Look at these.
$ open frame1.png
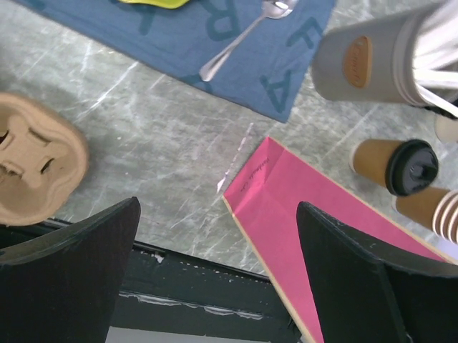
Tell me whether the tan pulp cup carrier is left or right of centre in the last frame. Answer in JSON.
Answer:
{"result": "left"}
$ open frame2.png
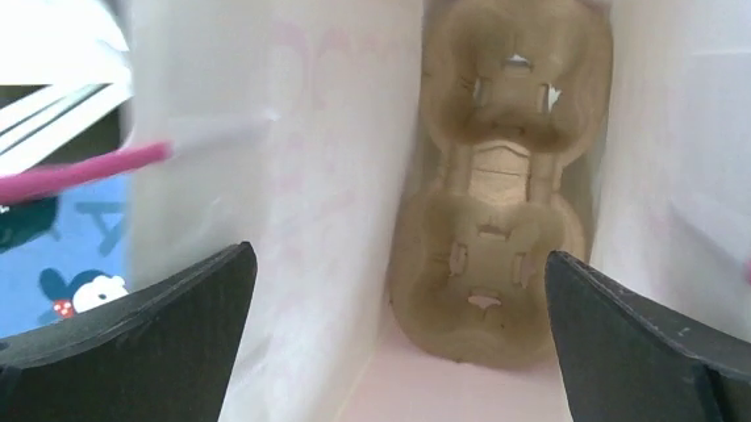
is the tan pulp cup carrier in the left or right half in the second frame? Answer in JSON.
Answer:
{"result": "right"}
